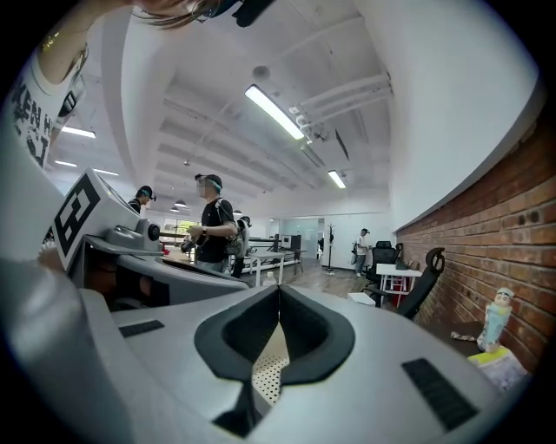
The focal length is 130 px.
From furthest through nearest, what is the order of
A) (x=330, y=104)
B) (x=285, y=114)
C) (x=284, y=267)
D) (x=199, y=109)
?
(x=284, y=267) → (x=199, y=109) → (x=285, y=114) → (x=330, y=104)

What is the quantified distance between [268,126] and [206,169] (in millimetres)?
3092

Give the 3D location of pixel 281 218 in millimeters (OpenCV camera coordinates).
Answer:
(95, -124, 5939)

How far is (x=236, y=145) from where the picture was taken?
3297mm

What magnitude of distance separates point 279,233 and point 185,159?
4601mm

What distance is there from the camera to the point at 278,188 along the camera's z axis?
6359 millimetres

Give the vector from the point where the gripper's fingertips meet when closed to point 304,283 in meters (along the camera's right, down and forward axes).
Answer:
(0.651, 1.580, 3.097)

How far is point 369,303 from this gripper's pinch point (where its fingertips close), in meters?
2.17

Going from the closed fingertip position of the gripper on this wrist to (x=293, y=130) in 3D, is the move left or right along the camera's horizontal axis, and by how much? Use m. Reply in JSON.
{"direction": "right", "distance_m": 0.232}

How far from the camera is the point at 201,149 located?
335.4cm

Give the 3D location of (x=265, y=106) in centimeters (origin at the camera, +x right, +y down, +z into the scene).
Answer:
(-20.4, -162.4, 149.7)

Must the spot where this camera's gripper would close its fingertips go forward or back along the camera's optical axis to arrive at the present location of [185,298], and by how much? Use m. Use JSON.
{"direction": "back", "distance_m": 0.043}

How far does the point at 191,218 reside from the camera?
18.618 feet

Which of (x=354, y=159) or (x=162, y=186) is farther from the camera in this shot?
(x=162, y=186)

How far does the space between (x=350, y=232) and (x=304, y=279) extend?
2471mm

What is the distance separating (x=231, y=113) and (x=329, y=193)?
4.46 meters

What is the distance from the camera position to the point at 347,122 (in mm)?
1952

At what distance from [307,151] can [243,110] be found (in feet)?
5.00

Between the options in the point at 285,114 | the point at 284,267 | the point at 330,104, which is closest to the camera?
the point at 330,104

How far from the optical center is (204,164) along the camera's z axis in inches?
157.35

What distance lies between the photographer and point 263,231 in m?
5.99

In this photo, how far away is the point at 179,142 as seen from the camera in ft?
9.44

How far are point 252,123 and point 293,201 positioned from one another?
3.87 meters

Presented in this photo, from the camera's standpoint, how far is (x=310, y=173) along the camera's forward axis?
4.71 meters

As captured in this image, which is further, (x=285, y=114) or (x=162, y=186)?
(x=162, y=186)

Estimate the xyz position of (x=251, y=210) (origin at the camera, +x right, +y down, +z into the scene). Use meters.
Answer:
(-1.534, -0.572, 6.977)

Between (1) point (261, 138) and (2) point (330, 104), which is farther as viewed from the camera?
(1) point (261, 138)
